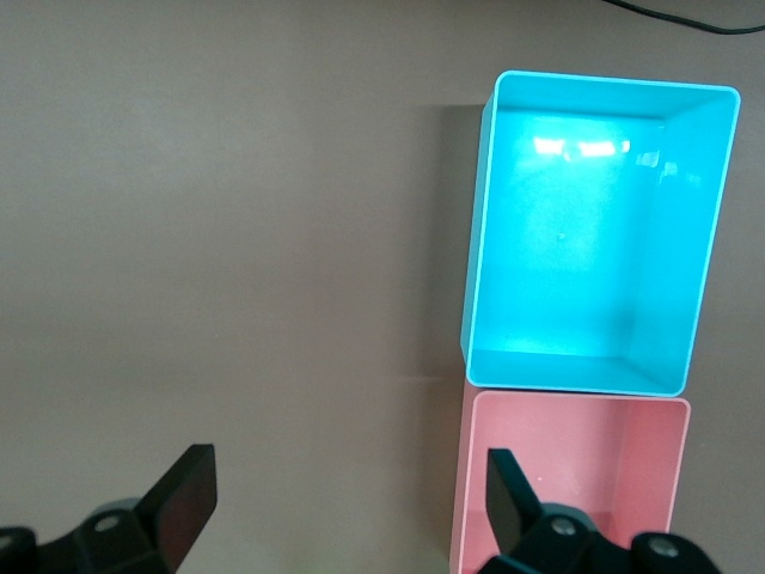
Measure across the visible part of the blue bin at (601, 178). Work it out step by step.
True span ≈ 32.1 cm
Opposite edges: (583, 390), (613, 80)
Span in pixels = √((613 − 583)² + (390 − 80)²) = 311 px
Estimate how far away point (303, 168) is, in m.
0.55
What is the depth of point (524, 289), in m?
0.58
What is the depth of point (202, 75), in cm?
53.1
